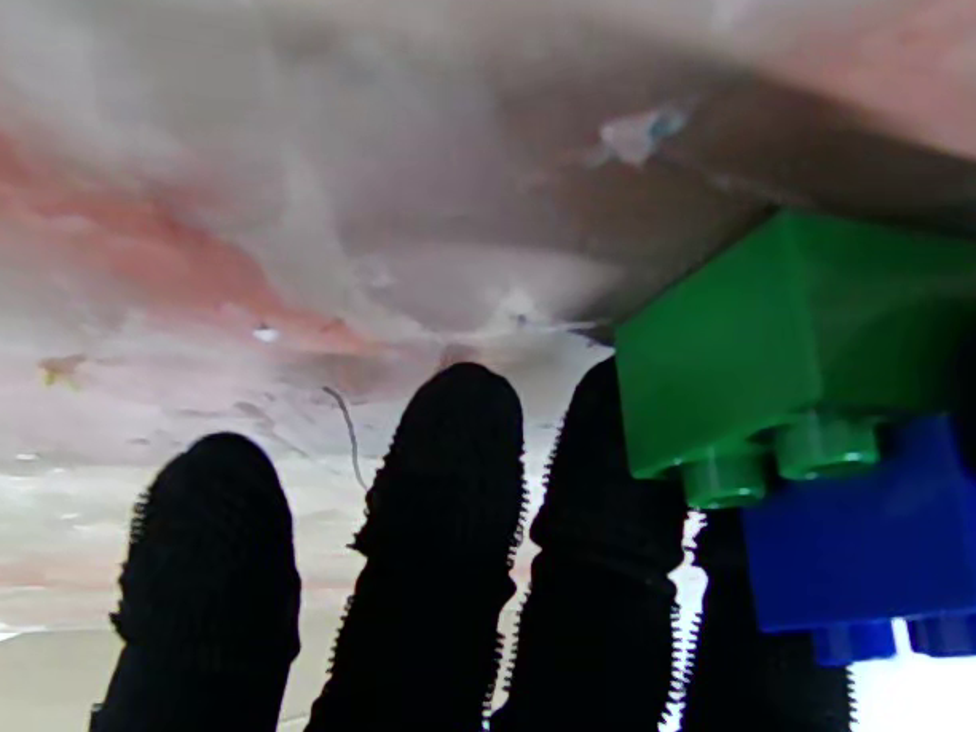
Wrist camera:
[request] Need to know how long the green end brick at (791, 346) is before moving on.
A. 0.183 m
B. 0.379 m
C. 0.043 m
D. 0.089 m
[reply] C
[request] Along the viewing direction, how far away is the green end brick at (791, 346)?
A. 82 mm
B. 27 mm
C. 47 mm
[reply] A
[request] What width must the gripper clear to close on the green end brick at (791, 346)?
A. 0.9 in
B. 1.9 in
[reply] A
